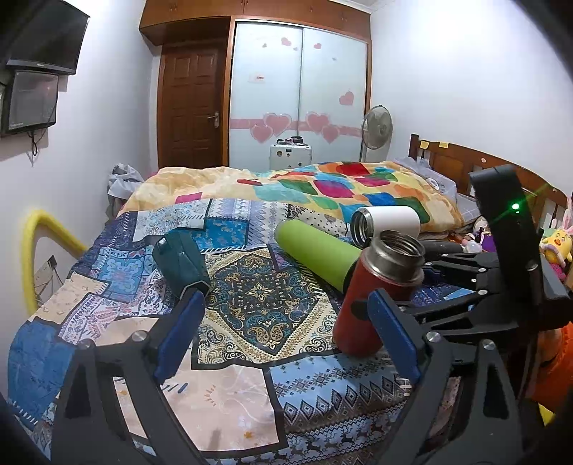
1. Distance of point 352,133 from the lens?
2203 millimeters
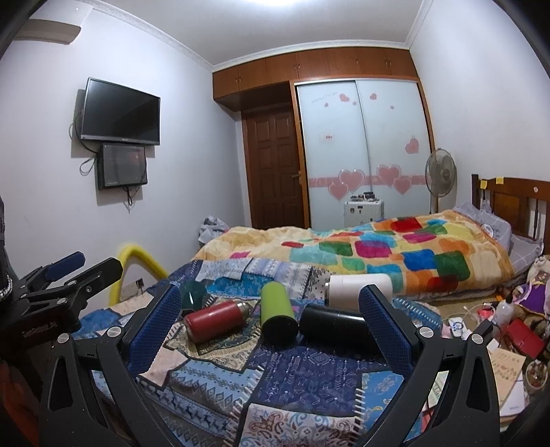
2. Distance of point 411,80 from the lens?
1564 millimeters
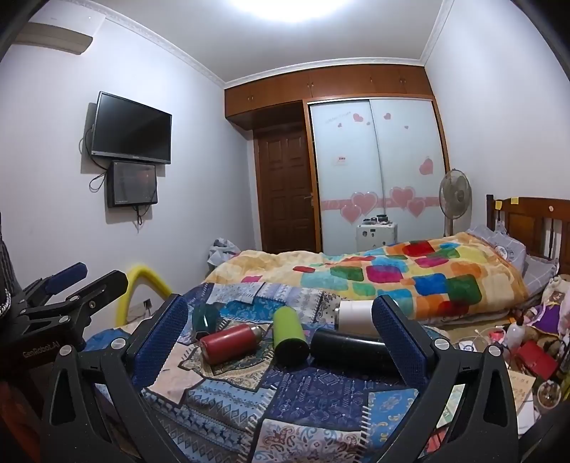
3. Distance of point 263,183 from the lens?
3124 millimeters
